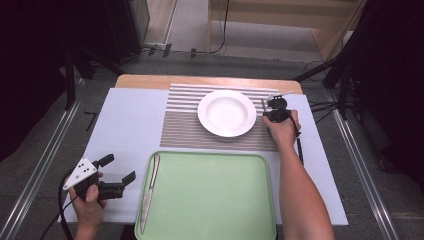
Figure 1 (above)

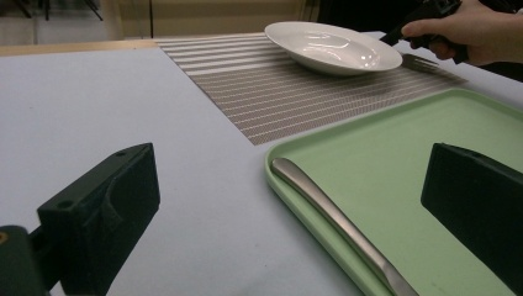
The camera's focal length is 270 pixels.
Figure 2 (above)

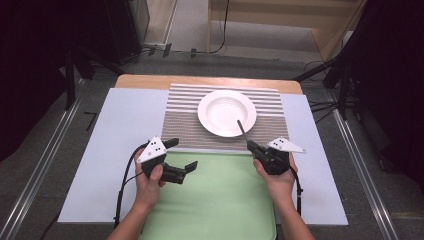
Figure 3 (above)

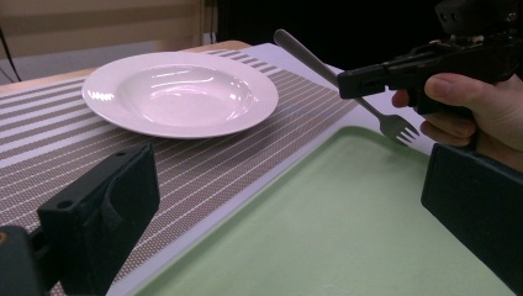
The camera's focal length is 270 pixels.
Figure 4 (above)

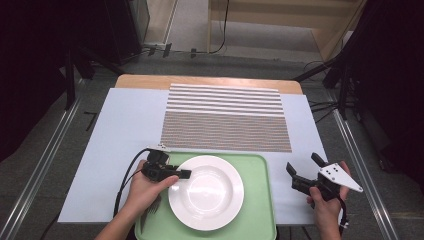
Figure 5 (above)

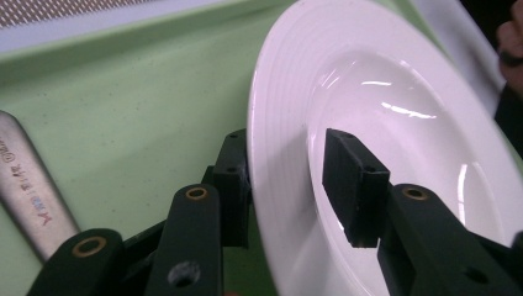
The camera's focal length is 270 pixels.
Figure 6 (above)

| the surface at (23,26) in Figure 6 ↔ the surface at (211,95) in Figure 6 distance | 7.1 cm |
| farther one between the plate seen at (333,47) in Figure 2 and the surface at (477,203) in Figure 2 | the plate seen at (333,47) in Figure 2 |
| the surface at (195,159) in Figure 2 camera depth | 21.7 cm |
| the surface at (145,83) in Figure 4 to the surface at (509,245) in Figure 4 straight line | 35.7 cm |
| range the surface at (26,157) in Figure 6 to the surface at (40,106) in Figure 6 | 1.8 cm |
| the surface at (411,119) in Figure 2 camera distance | 31.7 cm |
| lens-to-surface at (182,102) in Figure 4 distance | 33.4 cm |
